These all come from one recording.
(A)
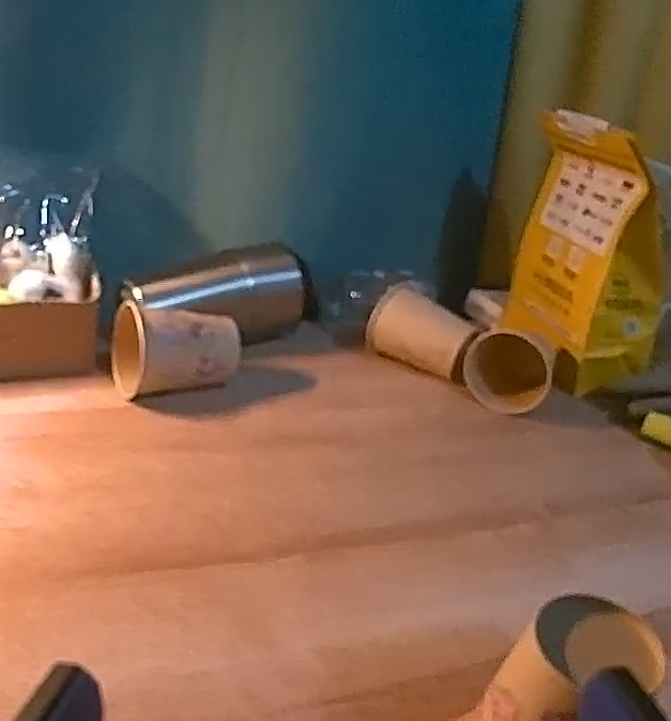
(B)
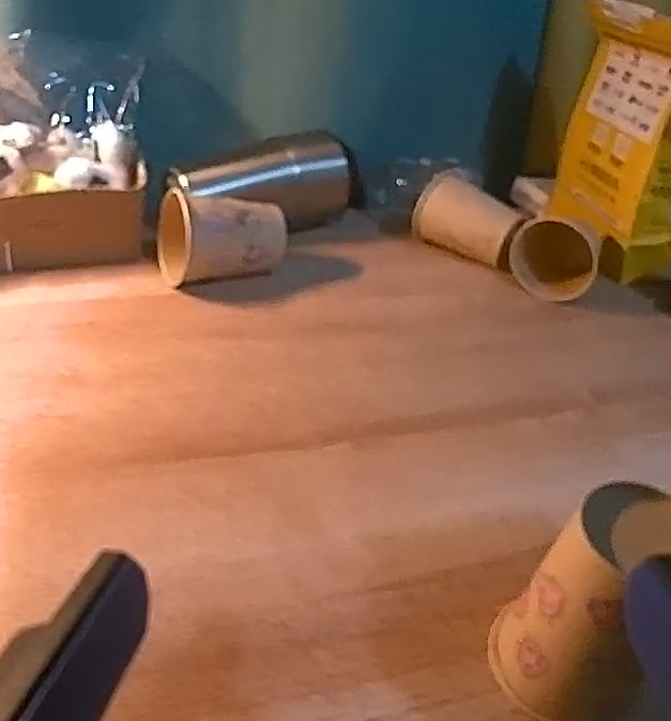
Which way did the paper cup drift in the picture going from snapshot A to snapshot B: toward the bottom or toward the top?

Toward the top.

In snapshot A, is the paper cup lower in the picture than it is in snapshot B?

Yes.

